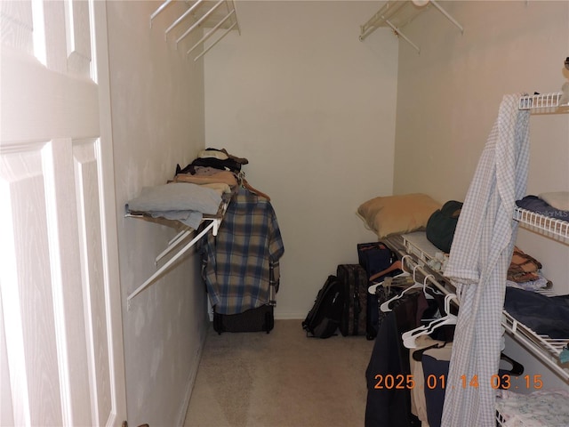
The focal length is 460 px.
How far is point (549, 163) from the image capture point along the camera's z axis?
1.76 meters

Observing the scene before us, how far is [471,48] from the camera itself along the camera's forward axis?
2430mm

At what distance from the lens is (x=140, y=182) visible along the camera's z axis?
176cm

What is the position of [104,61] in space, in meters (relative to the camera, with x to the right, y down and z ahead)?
(-0.37, -0.31, 0.94)

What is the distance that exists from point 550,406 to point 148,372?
57.0 inches

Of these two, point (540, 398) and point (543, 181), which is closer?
point (540, 398)

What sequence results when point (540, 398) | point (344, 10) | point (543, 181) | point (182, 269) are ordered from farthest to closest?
1. point (344, 10)
2. point (182, 269)
3. point (543, 181)
4. point (540, 398)

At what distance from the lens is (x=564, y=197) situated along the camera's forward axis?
1230mm

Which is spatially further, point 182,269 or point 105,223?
point 182,269

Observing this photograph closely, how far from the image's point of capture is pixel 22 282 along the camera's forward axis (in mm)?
561

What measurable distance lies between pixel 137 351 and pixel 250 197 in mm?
1756

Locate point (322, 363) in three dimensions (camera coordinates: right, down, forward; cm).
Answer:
(27, 107, 328)

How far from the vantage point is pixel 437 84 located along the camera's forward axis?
9.59ft

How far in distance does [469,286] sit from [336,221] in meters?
2.49

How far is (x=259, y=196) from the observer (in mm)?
3354

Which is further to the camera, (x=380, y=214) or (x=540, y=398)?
(x=380, y=214)

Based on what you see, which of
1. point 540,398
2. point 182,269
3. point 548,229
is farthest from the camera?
point 182,269

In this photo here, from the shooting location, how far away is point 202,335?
139 inches

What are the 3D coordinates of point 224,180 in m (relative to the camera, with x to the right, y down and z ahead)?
(-0.30, -0.17, 2.30)

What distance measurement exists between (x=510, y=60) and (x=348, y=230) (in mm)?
2147

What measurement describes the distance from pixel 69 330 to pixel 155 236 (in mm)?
1320

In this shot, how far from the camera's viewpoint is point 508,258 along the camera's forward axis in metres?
1.39

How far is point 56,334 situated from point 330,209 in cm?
334
